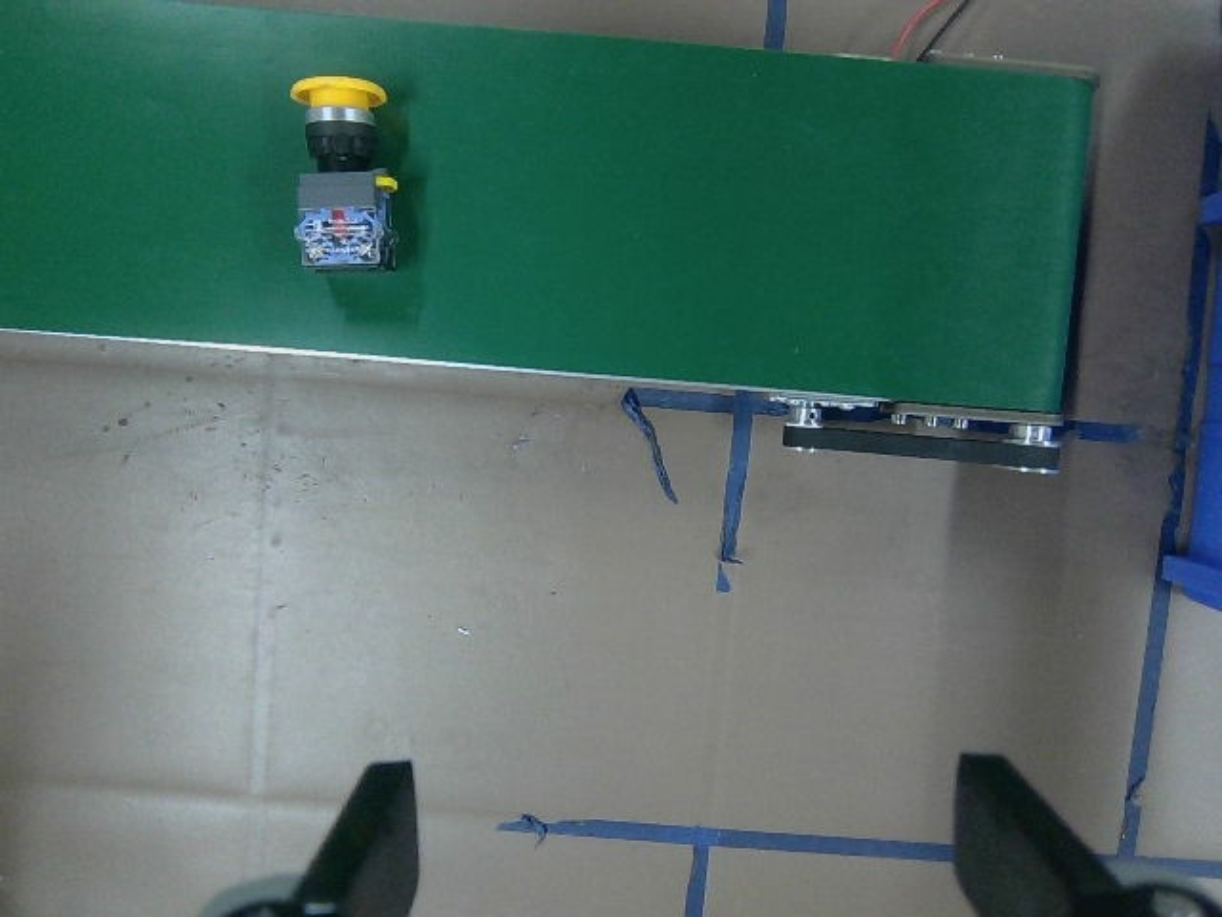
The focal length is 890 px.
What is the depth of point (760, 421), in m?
0.47
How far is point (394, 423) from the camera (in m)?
0.47
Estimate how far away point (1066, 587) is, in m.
0.48
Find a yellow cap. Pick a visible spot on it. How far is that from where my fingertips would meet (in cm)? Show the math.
Where the fingertips would meet: at (680, 778), depth ≈ 16.0 cm
Yellow cap: at (316, 90), depth ≈ 37.8 cm
Forward = object depth − fingertip depth = 37.8 − 16.0 = 21.8 cm
Right of the fingertips ≈ -13.9 cm
Down from the fingertips ≈ -21.4 cm
Distance = √(forward² + right² + down²) = √(21.8² + (-13.9)² + (-21.4)²) = 33.6 cm
